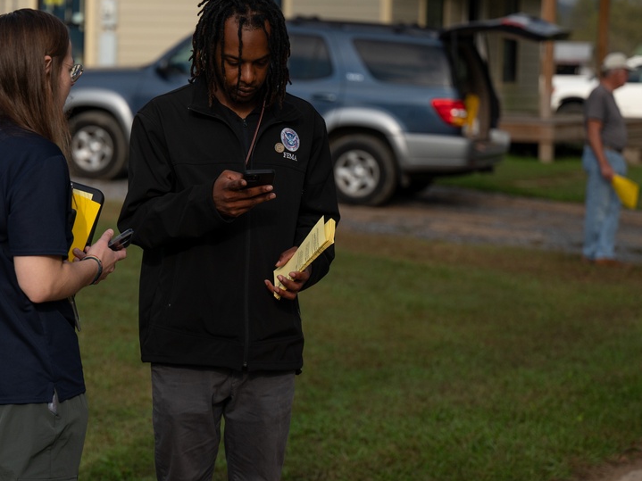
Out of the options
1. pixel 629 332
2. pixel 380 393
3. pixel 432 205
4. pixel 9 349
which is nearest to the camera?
pixel 9 349

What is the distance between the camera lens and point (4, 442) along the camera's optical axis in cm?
301

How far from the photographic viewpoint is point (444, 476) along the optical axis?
517cm

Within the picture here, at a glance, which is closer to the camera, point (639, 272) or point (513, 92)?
point (639, 272)

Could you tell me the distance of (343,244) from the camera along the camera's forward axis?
11280mm

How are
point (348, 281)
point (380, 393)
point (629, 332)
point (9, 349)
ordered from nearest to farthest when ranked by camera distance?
1. point (9, 349)
2. point (380, 393)
3. point (629, 332)
4. point (348, 281)

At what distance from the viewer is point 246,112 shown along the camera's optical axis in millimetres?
3471

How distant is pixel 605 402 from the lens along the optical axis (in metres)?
6.33

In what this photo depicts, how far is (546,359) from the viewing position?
7245 mm

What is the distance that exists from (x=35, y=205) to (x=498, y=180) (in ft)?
49.1

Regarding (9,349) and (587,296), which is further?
(587,296)

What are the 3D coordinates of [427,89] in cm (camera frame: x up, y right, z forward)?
(175, 123, 1366)

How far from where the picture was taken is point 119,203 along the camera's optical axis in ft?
42.6

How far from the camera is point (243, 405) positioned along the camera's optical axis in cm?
354

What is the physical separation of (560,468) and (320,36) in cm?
961

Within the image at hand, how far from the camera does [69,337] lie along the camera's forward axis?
3.11m

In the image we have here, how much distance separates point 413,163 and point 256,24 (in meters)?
10.3

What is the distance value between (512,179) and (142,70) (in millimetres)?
6063

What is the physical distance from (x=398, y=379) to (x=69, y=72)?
3.94 meters

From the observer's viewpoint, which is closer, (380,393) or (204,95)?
(204,95)

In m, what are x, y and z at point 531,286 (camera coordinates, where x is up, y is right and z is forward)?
(-0.37, 1.69, 9.45)

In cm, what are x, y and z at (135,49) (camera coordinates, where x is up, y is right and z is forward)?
(352, -342, 2178)

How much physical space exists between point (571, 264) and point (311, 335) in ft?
12.6
